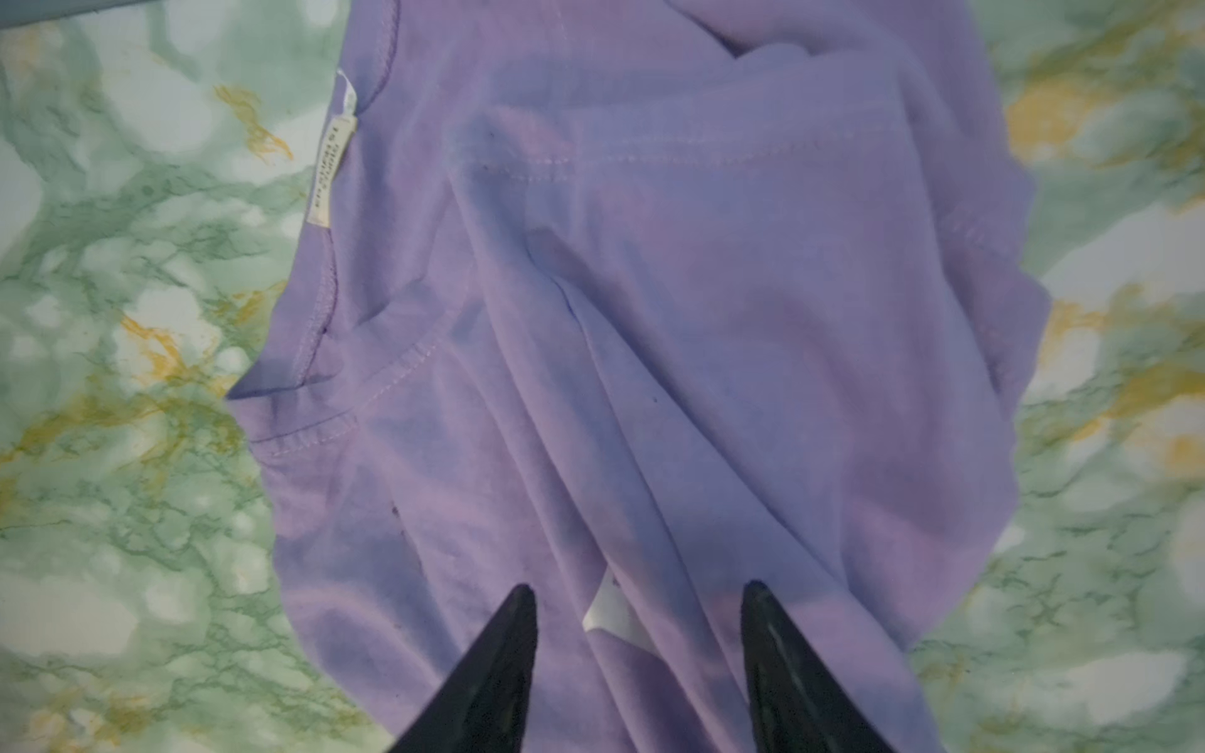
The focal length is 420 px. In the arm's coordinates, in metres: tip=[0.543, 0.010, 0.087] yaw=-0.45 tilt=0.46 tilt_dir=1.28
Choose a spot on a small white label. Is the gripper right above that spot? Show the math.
Small white label: pixel (327, 169)
Going straight down, the gripper lands at: (633, 581)
Gap right in the image: about -0.121 m
Gap up in the image: about 0.119 m
Image right, in the arm's axes = (cos(yaw), sin(yaw)) = (cos(-0.45), sin(-0.45)) = (0.900, -0.435)
Image up, in the arm's axes = (-sin(yaw), cos(yaw)) = (0.435, 0.900)
Move = gap right * image right + gap up * image up = -0.121 * (0.900, -0.435) + 0.119 * (0.435, 0.900) = (-0.057, 0.160) m
Goal = tip + move = (0.543, 0.010) + (-0.057, 0.160) = (0.486, 0.170) m
Length of the move = sqrt((-0.057)^2 + 0.160^2) = 0.170 m
Lined up (within 0.02 m)? 0.170 >= 0.02, so no
